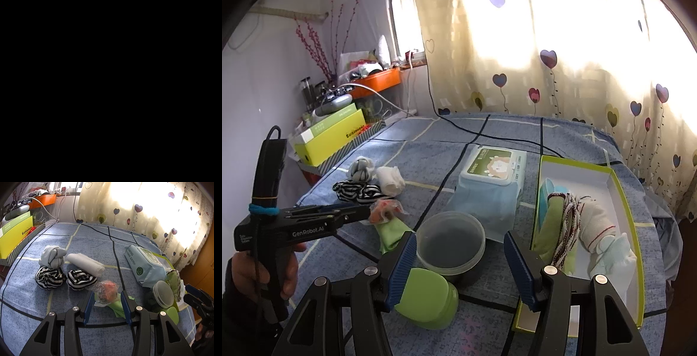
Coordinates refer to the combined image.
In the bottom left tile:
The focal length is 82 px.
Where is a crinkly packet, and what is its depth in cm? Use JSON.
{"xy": [107, 291], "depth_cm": 14.5}
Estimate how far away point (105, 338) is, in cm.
11.6
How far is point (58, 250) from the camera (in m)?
0.154
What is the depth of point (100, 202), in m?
0.365
